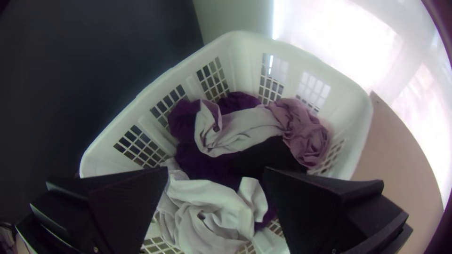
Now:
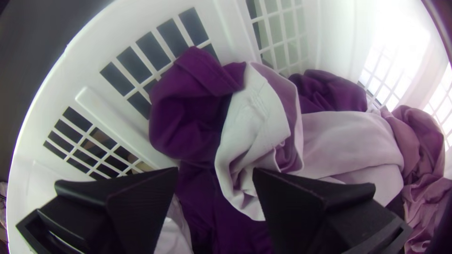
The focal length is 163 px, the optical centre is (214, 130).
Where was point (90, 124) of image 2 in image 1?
[141, 132]
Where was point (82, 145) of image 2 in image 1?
[135, 143]
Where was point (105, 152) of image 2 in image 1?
[144, 145]
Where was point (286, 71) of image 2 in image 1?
[218, 97]
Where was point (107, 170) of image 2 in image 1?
[143, 156]
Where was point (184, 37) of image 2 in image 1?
[177, 95]
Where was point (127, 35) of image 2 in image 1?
[159, 96]
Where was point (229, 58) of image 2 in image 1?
[193, 98]
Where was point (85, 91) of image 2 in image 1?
[143, 117]
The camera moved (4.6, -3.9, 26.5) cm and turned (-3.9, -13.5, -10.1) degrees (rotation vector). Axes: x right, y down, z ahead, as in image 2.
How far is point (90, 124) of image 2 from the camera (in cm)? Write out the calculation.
Match in image 1: (141, 132)
Lens distortion: too large to triangulate
Depth by eye ≈ 13.5 cm
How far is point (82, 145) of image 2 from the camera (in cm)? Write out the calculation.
Match in image 1: (135, 143)
Lens distortion: too large to triangulate
Depth by eye ≈ 14.3 cm
